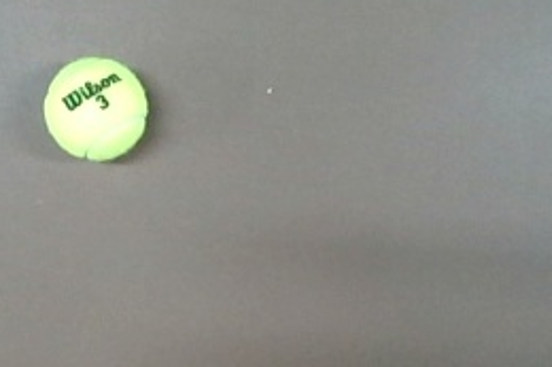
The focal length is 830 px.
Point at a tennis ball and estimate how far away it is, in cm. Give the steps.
Pixel: (98, 100)
Edges: (45, 109), (147, 109)
Apparent size = 147 − 45 = 102 px
Real size ≈ 6.7 cm
Distance from the camera = focal length × real size ÷ apparent size = 830 × 6.7 ÷ 102 = 54.5 cm
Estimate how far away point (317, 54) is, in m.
0.585
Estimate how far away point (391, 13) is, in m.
0.581
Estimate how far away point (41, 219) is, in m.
0.601
